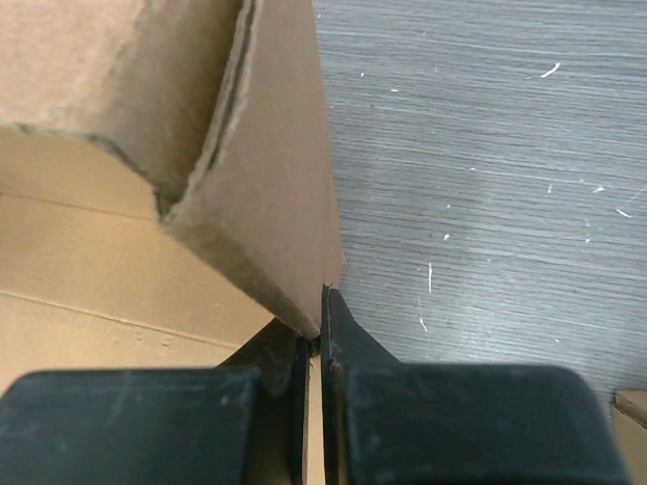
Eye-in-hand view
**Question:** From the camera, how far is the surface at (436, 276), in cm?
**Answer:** Approx. 23.0 cm

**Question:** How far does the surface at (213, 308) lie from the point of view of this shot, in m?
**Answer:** Approx. 0.218 m

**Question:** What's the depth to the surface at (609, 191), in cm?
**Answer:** Approx. 22.4 cm

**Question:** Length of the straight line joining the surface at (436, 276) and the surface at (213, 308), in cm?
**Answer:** Approx. 12.5 cm

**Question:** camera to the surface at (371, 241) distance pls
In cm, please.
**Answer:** Approx. 23.5 cm

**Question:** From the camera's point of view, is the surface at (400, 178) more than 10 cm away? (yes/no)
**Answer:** Yes

